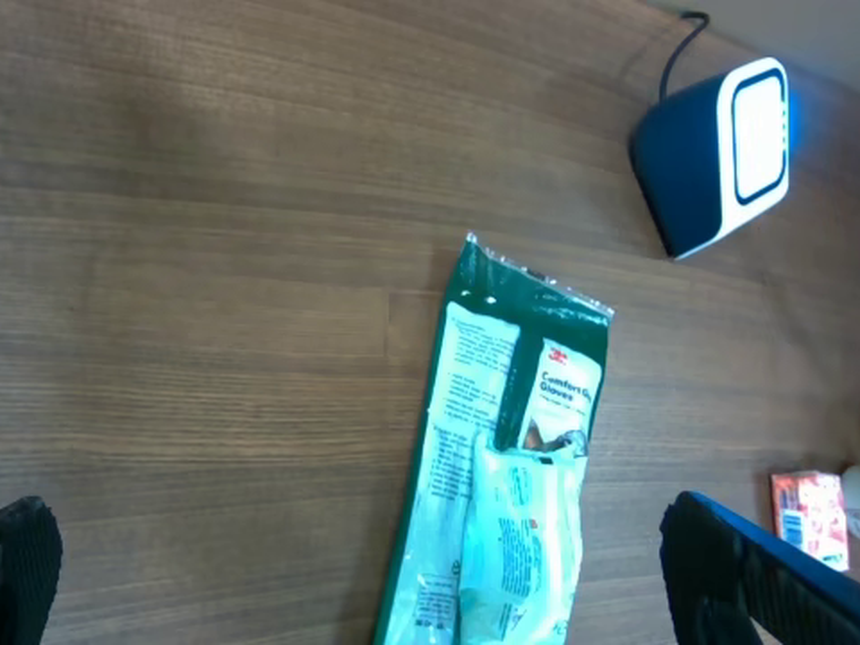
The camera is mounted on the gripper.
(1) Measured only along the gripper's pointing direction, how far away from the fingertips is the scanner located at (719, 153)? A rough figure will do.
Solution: Approximately 33 centimetres.
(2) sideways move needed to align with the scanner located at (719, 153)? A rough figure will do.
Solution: Something like 24 centimetres right.
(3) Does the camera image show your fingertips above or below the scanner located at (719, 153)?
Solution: In the camera image, the fingertips are below the scanner located at (719, 153).
